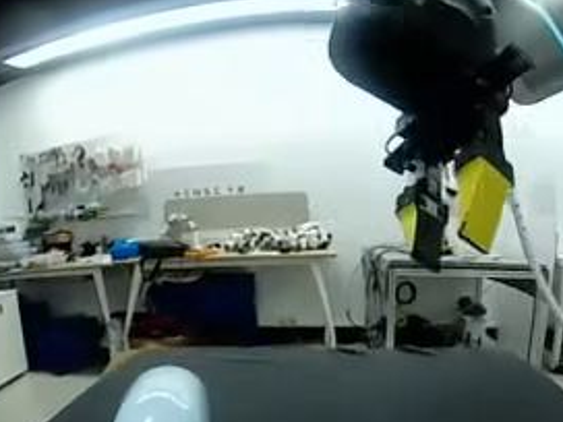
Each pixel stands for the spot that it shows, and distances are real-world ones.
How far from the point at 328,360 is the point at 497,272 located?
73.83 inches

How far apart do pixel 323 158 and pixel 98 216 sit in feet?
5.904

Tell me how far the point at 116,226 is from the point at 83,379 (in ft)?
4.216

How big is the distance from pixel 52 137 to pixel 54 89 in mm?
453

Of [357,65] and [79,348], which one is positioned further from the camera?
[79,348]

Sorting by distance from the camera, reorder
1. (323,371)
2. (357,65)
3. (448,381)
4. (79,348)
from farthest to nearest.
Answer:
(79,348) > (323,371) > (448,381) > (357,65)

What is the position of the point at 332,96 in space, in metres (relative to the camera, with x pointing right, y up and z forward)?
(0.403, 0.863, 3.190)

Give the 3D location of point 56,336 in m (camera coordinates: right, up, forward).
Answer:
(-1.525, -0.821, 2.605)

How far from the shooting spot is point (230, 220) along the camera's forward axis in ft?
10.429

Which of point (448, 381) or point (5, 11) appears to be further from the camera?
point (5, 11)

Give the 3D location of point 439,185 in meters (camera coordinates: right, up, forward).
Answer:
(0.099, 0.021, 0.262)

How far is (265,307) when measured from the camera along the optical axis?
311.2 cm

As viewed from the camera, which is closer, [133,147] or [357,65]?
[357,65]

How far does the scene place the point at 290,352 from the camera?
696mm

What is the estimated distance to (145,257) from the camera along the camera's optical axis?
2624mm

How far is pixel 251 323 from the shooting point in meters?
2.934

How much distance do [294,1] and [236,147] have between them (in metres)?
1.191

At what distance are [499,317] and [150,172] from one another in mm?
2840

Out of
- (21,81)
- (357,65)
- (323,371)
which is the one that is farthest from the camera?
(21,81)

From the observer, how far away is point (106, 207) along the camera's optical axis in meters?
3.280

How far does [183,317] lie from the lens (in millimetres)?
2819

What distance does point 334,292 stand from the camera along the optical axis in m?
3.094

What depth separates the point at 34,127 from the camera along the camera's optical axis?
339.1cm
